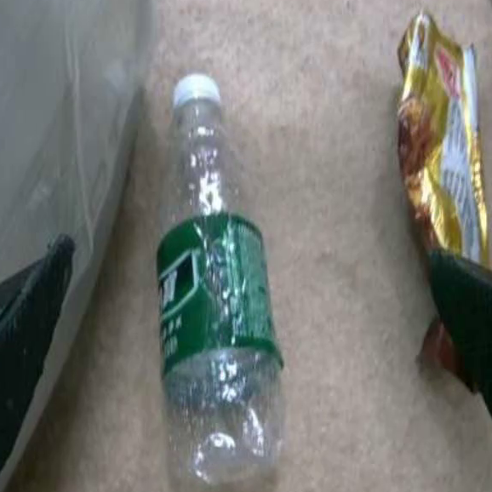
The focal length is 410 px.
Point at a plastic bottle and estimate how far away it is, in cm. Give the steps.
Position in the image: (218, 340)
Edges: (158, 282), (266, 276)
Size in the image = sqrt((266 - 158)**2 + (282 - 276)**2) = 108 px
Physical size ~ 6.0 cm
Depth = focal length * physical size / size in the image = 410 * 6.0 / 108 = 22.8 cm
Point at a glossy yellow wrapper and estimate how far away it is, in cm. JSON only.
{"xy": [439, 141], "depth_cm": 29.1}
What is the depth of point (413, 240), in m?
0.294
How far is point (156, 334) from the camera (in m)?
0.269
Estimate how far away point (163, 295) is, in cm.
23.0
